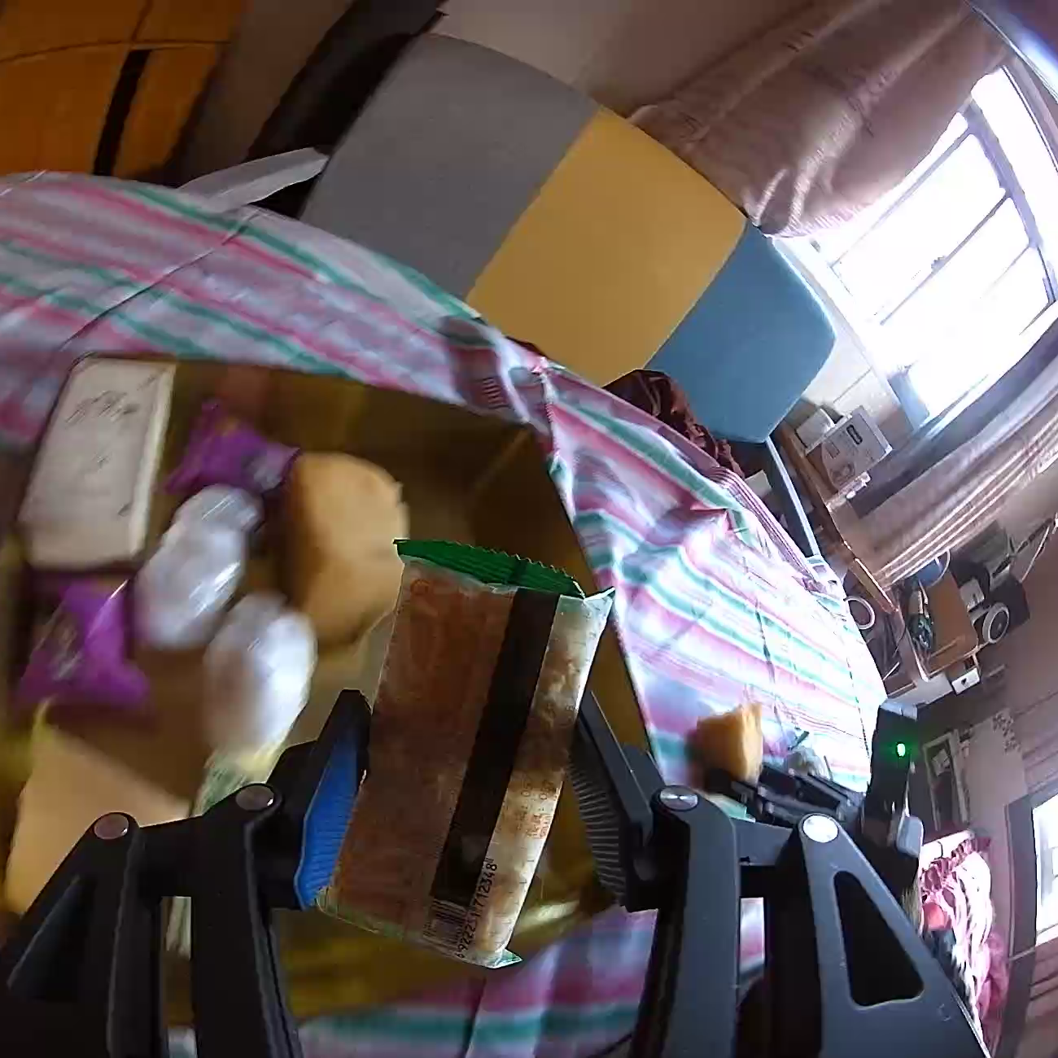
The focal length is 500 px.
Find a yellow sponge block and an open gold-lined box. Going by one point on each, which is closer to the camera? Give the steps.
Yellow sponge block: pixel (338, 538), depth: about 20.3 cm
Open gold-lined box: pixel (476, 465), depth: about 32.8 cm
Depths: 20.3 < 32.8
Answer: yellow sponge block
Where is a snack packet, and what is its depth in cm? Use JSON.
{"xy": [476, 758], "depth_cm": 10.1}
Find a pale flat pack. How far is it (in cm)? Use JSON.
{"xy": [98, 465], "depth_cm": 15.7}
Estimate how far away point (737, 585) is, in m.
0.495
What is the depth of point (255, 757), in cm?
16.1
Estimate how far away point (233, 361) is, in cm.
22.1
